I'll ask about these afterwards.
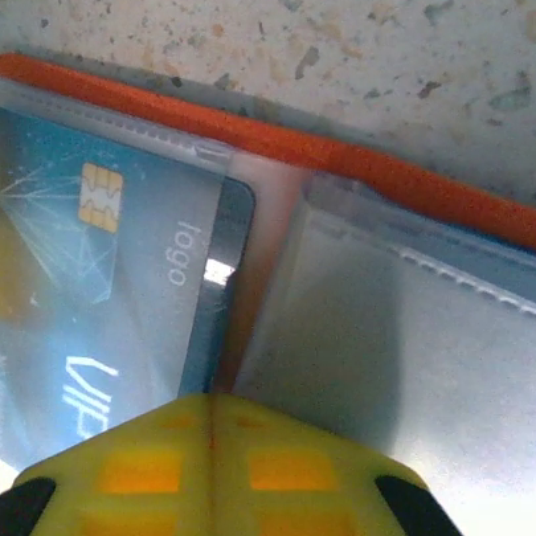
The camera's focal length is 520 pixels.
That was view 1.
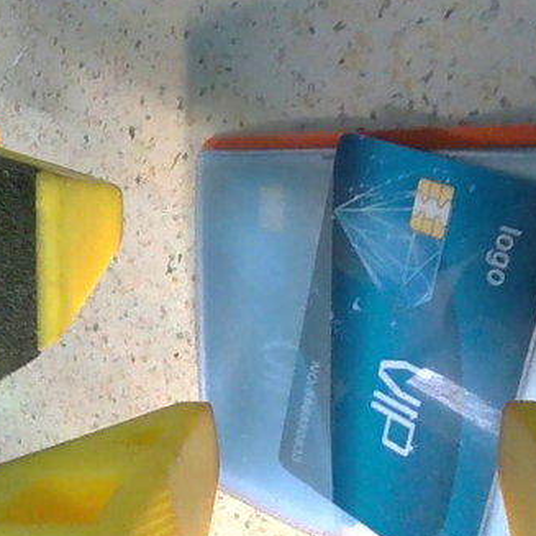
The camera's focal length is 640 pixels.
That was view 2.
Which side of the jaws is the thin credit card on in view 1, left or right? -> Left.
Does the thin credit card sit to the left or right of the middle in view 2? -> Right.
